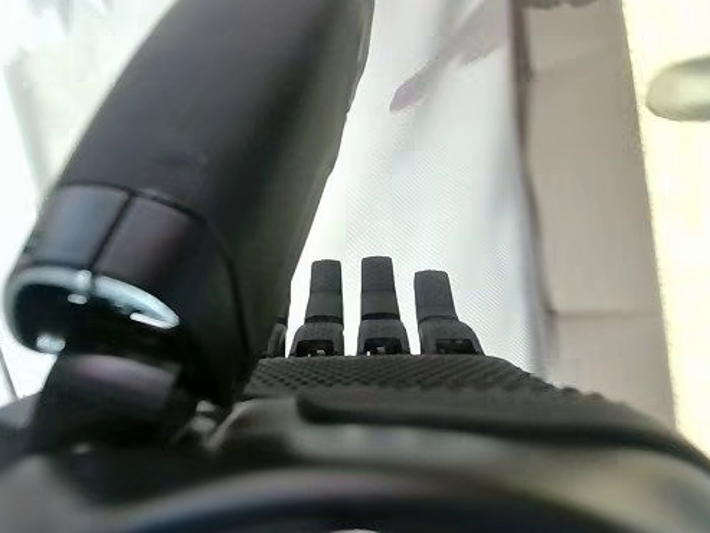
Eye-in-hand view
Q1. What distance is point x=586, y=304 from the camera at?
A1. 427 millimeters

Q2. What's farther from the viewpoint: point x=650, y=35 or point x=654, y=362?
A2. Point x=650, y=35

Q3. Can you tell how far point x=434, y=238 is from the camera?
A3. 332 millimeters

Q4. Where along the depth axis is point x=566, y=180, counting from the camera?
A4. 406 millimeters

